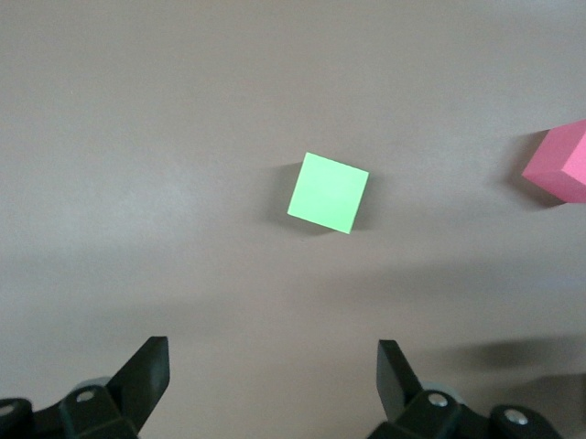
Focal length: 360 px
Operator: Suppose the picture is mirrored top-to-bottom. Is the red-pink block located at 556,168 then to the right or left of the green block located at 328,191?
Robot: Right
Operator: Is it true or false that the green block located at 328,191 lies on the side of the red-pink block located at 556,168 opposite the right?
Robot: True
